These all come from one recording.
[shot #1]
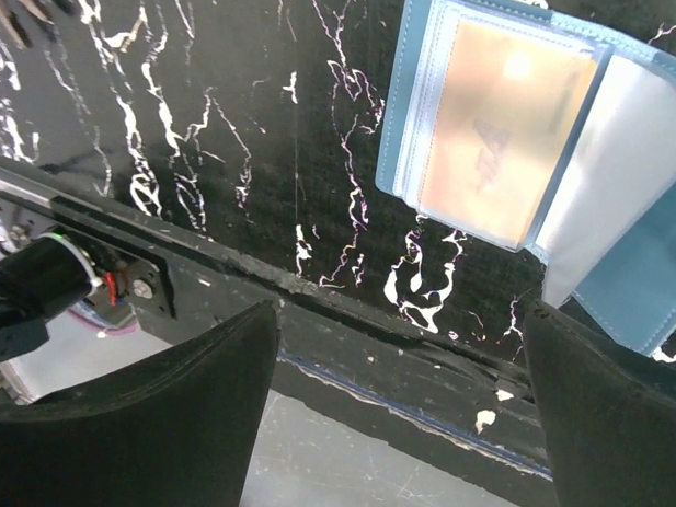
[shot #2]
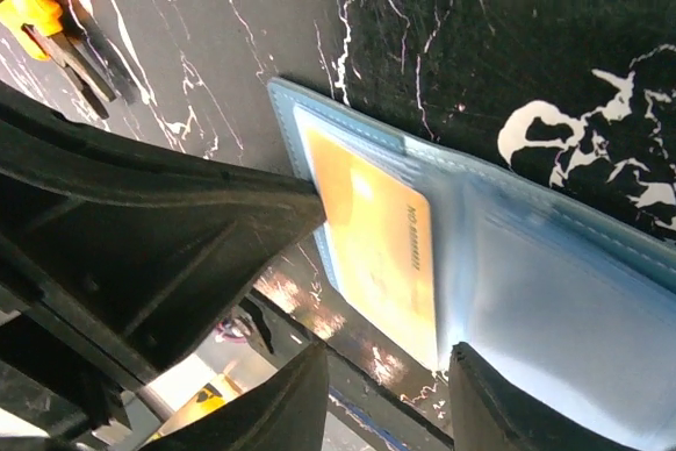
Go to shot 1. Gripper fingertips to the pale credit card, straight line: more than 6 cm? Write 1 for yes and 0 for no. 1
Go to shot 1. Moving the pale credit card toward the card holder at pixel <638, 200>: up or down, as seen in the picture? Down
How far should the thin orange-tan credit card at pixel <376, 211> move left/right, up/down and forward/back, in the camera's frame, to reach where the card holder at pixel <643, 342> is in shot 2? Right by 6.0 cm, down by 3.5 cm and back by 4.5 cm
